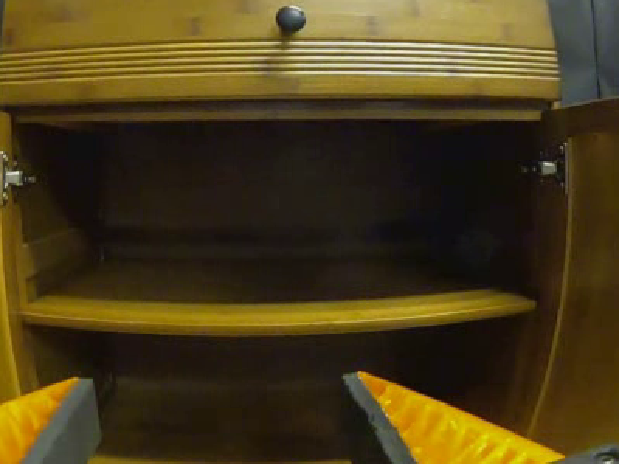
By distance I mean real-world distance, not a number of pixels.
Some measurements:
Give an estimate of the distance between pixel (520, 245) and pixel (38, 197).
roughly 54.4 cm
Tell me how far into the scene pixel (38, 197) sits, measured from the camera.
roughly 49.0 cm
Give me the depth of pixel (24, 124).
roughly 43.7 cm
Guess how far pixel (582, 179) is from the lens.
roughly 40.4 cm
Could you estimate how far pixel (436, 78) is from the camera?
roughly 42.8 cm
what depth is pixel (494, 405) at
roughly 57.2 cm
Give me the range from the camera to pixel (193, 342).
roughly 82.2 cm
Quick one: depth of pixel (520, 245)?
roughly 52.9 cm
